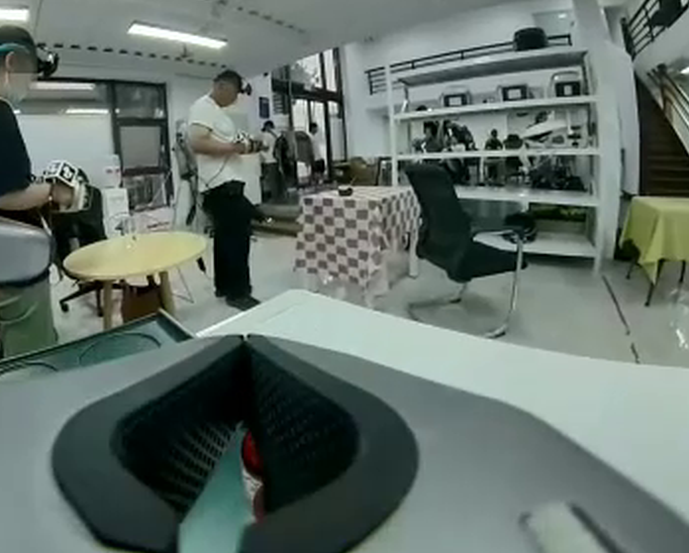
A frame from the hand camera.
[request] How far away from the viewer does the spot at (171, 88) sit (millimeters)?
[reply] ~3719 millimeters
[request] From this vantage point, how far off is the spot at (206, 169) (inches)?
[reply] ~70.0 inches
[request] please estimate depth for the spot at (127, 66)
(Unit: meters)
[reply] ~2.988 meters
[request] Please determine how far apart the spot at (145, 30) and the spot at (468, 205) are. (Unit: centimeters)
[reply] ~394.6 centimeters
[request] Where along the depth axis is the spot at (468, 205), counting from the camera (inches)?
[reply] ~131.9 inches
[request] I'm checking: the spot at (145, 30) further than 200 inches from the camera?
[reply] No
